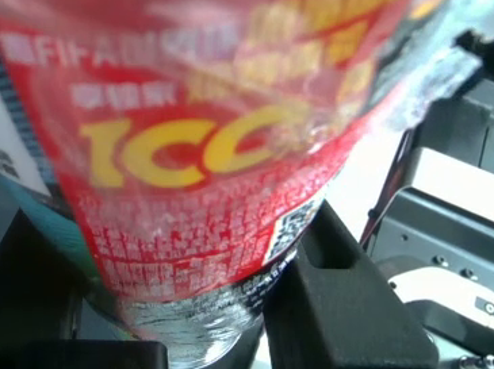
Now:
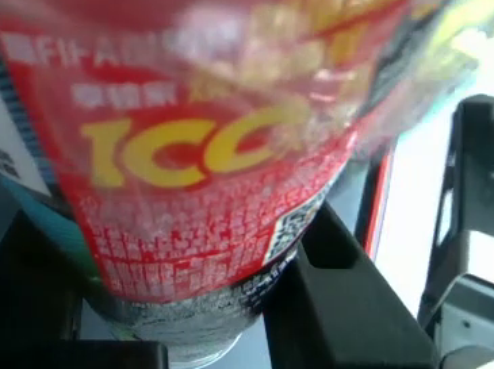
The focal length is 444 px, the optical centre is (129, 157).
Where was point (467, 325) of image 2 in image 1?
[406, 240]
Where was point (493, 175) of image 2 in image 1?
[463, 97]
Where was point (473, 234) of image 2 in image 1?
[425, 151]
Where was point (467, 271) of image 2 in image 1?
[410, 184]
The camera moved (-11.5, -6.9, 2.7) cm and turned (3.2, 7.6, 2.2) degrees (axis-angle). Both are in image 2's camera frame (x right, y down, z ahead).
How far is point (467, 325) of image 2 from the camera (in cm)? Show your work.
Match in image 1: (406, 240)
Lens distortion: too large to triangulate
Depth ~ 41.7 cm
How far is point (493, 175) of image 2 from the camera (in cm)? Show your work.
Match in image 1: (463, 97)
Lens distortion: too large to triangulate
Depth ~ 48.4 cm
